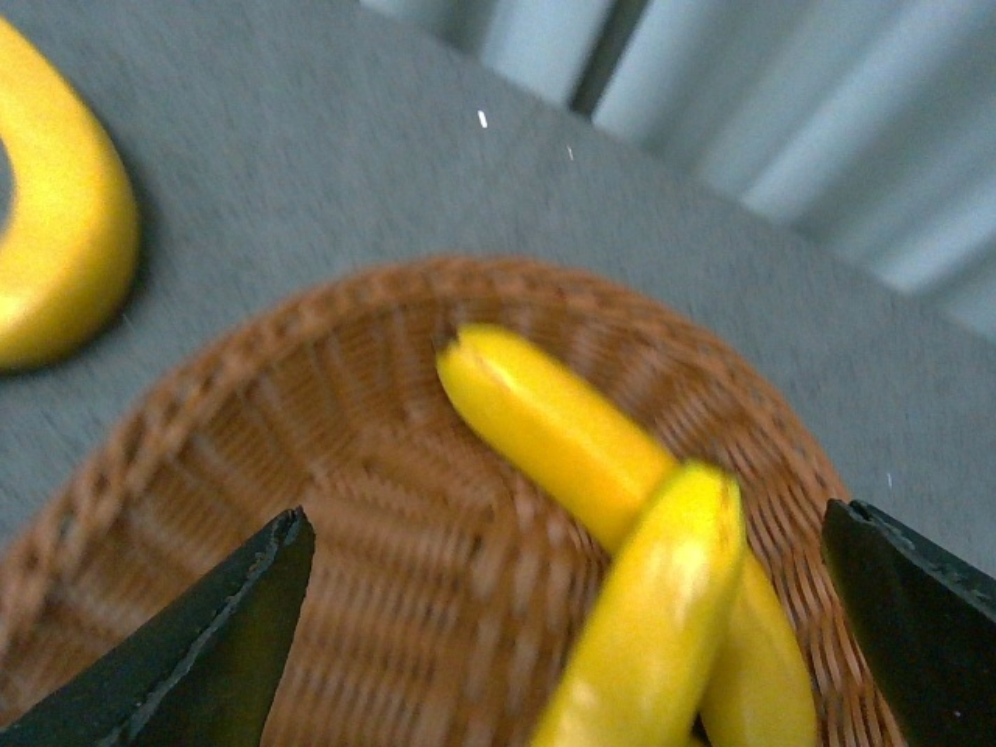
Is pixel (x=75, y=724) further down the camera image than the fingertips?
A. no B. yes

B.

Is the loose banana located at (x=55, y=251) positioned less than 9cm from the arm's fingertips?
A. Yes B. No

B.

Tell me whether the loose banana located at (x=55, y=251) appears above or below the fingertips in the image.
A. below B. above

B.

